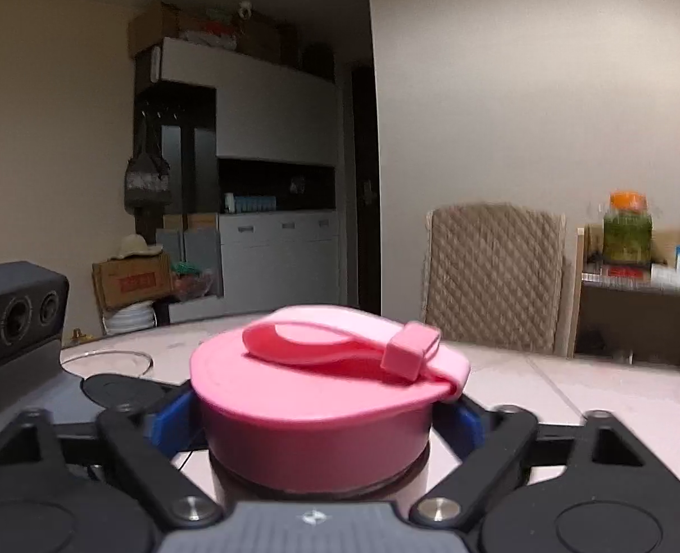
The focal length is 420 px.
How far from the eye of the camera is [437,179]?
1.37 m

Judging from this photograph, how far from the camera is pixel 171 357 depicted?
53.2 cm

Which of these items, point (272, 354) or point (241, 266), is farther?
point (241, 266)

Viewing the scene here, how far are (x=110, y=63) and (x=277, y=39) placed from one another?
3.778 feet

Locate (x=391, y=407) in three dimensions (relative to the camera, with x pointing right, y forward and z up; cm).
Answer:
(1.3, 10.3, -3.3)

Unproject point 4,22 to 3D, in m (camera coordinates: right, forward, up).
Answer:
(-1.788, 1.392, 1.413)

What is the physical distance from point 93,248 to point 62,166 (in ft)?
1.65

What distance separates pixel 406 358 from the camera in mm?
114

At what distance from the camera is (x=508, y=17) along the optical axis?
1.11 metres

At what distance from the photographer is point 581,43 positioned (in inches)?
38.91

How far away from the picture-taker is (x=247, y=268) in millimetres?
2557

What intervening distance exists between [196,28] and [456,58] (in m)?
1.64

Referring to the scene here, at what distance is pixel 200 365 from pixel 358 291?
3.26 m

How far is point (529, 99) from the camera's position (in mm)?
1132

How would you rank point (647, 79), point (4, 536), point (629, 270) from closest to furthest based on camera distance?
point (4, 536) < point (629, 270) < point (647, 79)

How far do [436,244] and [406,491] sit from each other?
115.1 centimetres

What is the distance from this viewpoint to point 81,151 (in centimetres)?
193.9

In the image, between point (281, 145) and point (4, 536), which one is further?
point (281, 145)

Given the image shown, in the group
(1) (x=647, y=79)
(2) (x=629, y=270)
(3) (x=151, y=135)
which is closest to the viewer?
(2) (x=629, y=270)

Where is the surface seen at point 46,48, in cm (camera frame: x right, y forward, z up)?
(-159.7, 164.3, 129.0)

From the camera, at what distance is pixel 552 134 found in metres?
1.11

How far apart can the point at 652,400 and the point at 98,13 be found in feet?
9.45

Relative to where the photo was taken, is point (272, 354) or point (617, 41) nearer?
point (272, 354)
